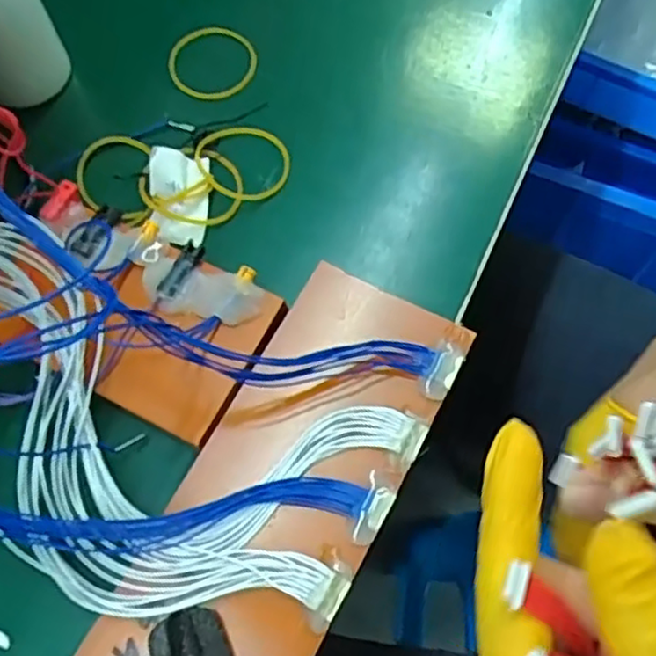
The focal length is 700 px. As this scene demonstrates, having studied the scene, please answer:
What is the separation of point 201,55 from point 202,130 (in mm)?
48

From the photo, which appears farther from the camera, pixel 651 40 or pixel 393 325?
pixel 651 40

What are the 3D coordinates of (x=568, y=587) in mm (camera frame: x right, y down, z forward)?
(72, 78, 210)

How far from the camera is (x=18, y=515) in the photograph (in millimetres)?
260

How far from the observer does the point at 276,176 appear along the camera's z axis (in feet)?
1.09

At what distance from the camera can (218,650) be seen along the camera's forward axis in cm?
23.9

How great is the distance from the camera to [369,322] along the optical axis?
292 millimetres

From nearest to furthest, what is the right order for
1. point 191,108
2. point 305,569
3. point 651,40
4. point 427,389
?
point 305,569, point 427,389, point 191,108, point 651,40

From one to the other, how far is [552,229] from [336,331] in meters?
0.49

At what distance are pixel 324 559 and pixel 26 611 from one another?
4.44 inches

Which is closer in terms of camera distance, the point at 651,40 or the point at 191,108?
the point at 191,108

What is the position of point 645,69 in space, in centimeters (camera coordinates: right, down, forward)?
(29.0, -23.6, 63.8)

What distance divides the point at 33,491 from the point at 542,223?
1.924 feet

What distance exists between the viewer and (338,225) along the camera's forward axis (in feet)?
1.07

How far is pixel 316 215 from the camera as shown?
1.075 ft

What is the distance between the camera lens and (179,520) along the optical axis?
0.26 metres

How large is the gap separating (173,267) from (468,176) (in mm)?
144

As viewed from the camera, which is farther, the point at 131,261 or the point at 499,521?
the point at 131,261

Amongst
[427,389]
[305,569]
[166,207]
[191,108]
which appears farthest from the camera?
[191,108]

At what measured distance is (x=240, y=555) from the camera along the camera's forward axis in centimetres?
25.2

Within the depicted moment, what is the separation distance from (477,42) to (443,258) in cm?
12.9

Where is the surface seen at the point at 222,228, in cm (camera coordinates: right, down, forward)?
(-4.9, -4.6, 32.1)

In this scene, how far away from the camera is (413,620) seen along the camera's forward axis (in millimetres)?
797
